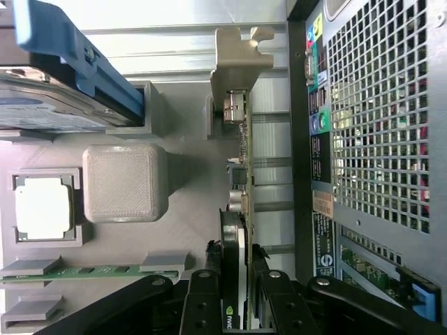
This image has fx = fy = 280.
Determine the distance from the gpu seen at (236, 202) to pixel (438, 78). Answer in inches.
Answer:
roughly 4.0 inches
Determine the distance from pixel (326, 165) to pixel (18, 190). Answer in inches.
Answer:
roughly 9.6 inches
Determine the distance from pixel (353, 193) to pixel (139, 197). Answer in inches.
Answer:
roughly 5.1 inches
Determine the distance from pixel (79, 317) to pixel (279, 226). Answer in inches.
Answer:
roughly 7.7 inches
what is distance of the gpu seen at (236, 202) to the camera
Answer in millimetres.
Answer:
roughly 152 millimetres
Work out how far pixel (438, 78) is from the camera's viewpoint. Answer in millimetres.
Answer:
roughly 99 millimetres
